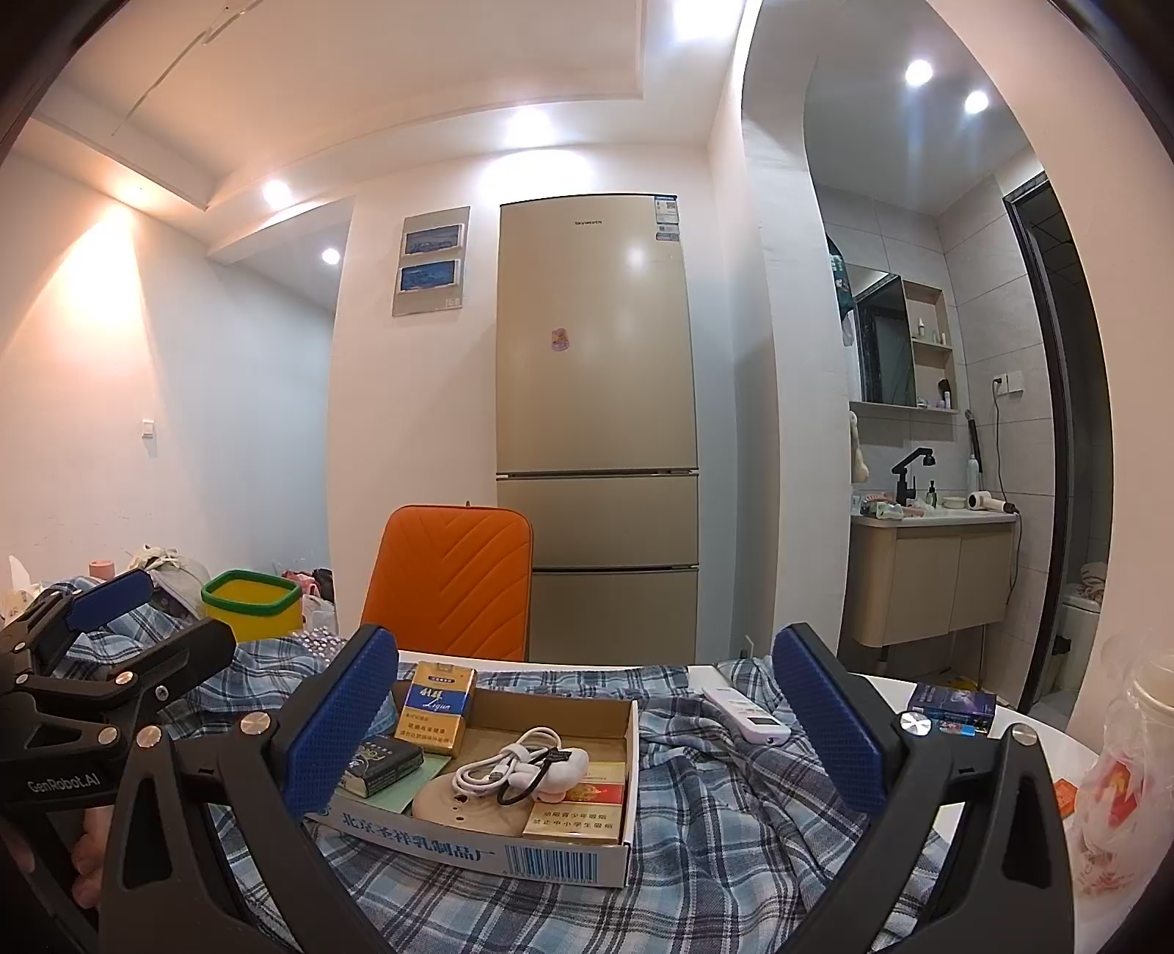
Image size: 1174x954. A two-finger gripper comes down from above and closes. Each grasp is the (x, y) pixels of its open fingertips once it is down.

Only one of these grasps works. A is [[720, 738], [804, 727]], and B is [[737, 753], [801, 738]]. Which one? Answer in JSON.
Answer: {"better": "A", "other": "slips"}

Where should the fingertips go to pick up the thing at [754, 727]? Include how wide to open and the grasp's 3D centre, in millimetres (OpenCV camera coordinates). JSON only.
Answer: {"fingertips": [[724, 738], [797, 724]], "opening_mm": 68, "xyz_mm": [141, 190, 307]}

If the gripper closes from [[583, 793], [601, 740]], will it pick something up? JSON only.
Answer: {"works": false, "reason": "finger_hits_object"}

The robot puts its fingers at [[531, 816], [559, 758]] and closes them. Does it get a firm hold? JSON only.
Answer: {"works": true}

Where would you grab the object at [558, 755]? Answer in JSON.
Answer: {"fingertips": [[487, 772], [613, 789]]}

